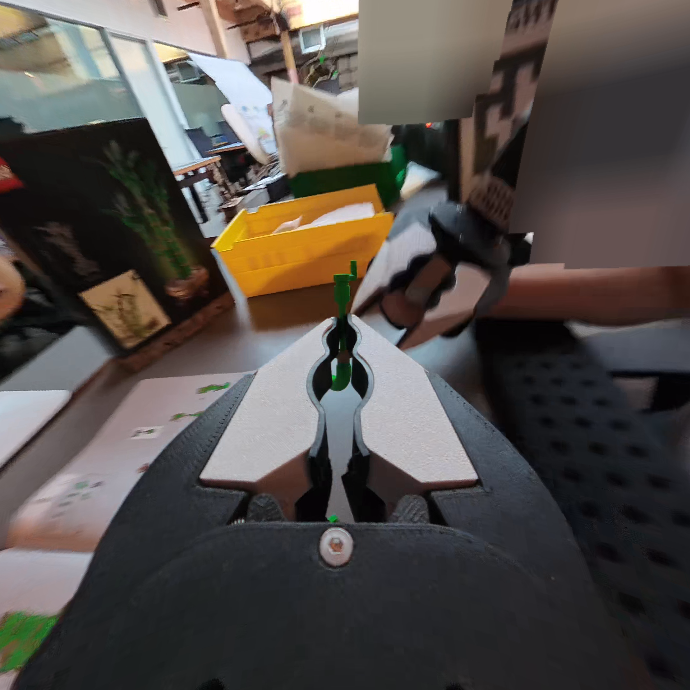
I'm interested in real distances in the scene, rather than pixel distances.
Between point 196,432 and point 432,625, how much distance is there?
0.210ft

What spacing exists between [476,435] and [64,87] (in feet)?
20.506

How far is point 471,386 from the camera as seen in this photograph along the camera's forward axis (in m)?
0.290

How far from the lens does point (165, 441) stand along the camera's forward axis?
30.0 centimetres

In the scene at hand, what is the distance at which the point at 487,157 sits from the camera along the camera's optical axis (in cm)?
49.2

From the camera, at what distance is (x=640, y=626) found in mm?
138

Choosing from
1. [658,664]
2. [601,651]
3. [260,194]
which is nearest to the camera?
[601,651]

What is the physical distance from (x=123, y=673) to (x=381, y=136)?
0.799 meters

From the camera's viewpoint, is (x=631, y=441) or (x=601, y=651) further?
(x=631, y=441)

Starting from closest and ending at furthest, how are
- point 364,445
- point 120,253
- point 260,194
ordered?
point 364,445
point 120,253
point 260,194

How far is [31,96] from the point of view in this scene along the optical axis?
3.442 meters

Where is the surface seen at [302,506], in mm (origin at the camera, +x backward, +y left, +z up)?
(-228, 33, -127)

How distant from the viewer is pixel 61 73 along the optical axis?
377.1cm

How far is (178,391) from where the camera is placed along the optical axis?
356mm

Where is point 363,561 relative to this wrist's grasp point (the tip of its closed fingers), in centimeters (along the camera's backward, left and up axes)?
(10.5, -0.4, -5.0)

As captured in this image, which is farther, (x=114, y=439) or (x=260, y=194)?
(x=260, y=194)

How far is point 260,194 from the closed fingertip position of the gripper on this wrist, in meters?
1.171

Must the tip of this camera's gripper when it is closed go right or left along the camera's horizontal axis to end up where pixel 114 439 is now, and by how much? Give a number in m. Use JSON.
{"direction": "left", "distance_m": 0.249}

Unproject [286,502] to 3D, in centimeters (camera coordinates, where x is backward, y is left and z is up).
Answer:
(-7.1, 1.4, -3.9)

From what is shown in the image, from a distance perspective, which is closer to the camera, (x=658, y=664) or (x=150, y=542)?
(x=150, y=542)

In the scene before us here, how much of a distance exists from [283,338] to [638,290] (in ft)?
1.323

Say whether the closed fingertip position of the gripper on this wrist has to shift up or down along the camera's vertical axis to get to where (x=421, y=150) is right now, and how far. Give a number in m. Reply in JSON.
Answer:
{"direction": "up", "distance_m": 0.536}

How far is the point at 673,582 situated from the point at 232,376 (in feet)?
1.262

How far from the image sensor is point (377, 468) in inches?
2.71

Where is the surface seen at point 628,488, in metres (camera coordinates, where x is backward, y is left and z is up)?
(-0.182, -0.178, -0.090)

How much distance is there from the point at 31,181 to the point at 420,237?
37.9 centimetres

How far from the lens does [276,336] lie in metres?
0.412
